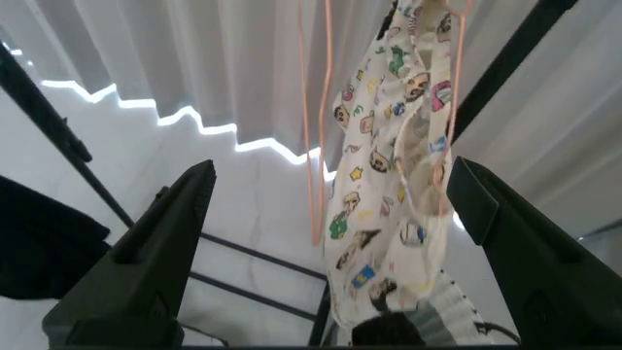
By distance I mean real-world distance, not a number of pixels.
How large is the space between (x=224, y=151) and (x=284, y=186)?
30.5 centimetres

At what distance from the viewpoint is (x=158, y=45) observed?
116.0cm

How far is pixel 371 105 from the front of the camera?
491mm

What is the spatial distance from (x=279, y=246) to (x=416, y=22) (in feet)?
3.24

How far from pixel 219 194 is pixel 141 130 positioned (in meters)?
0.47

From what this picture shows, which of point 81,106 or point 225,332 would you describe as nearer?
point 225,332

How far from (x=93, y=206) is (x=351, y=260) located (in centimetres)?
111.6

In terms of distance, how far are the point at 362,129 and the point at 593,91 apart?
2.398ft

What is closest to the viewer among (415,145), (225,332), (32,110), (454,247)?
(415,145)

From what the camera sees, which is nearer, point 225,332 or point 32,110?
point 32,110

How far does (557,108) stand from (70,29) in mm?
1658

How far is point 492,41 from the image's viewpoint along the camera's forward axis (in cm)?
79.2

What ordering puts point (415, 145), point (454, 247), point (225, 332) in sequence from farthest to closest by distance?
1. point (454, 247)
2. point (225, 332)
3. point (415, 145)

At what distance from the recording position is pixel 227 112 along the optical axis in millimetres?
1353

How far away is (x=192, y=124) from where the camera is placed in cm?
141.1

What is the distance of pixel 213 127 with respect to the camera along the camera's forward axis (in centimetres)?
141.4

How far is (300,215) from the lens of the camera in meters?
1.26

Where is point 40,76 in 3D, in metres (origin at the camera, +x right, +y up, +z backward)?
(-1.216, 0.442, -1.435)

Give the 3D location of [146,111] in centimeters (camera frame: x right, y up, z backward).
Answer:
(-71.9, 27.7, -141.1)

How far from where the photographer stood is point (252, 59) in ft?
3.55

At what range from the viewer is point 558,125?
915 mm

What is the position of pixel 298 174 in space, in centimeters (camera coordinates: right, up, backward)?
(-3.7, -0.4, -134.9)

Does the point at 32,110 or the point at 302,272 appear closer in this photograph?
the point at 32,110
